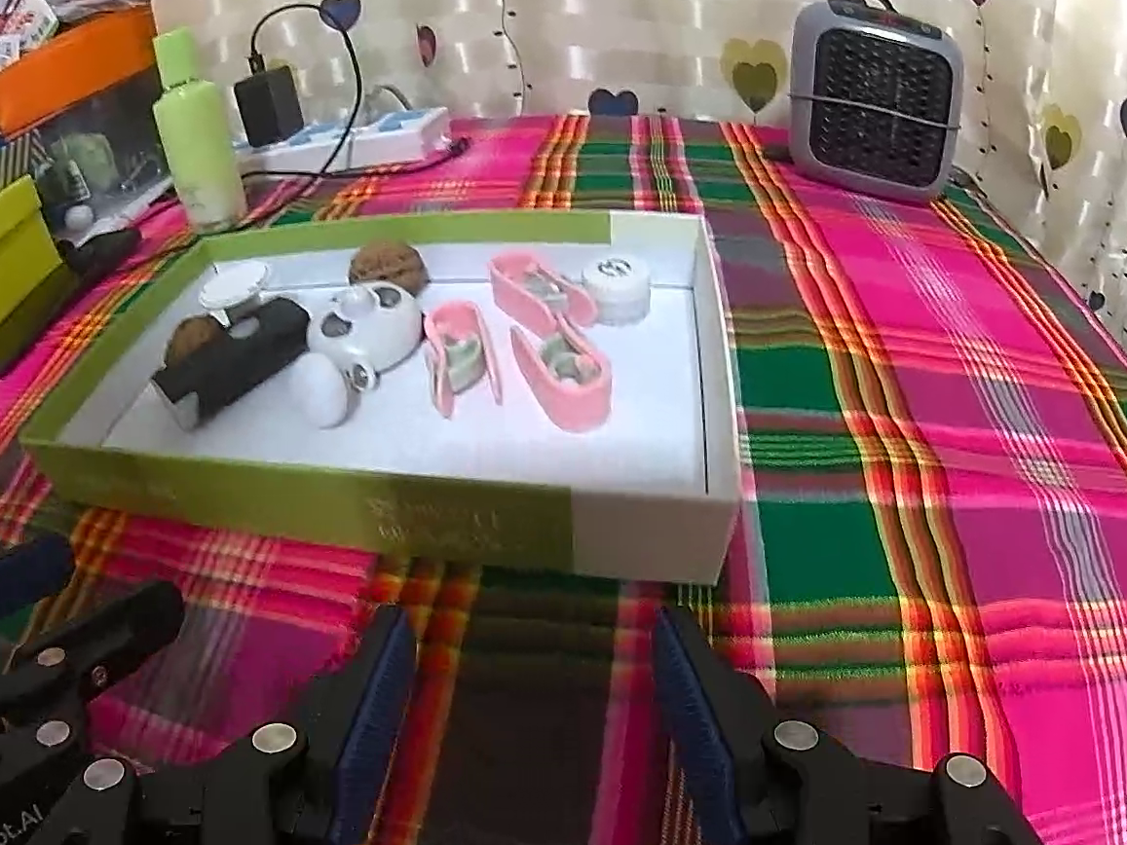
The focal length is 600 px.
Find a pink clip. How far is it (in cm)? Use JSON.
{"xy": [534, 294], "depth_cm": 22.0}
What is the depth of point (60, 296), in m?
0.308
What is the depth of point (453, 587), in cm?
15.3
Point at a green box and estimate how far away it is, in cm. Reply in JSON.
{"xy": [410, 514], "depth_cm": 14.5}
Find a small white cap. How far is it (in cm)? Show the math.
Location: (616, 281)
Endpoints: (586, 289), (650, 289)
Apparent span = 650 - 586 = 64 px
Physical span ≈ 2.4 cm
Distance = focal length · physical span / apparent span = 600 · 2.4 / 64 = 22.5 cm
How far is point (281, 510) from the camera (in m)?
0.154
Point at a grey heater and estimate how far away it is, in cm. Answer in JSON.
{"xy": [875, 79], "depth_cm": 26.6}
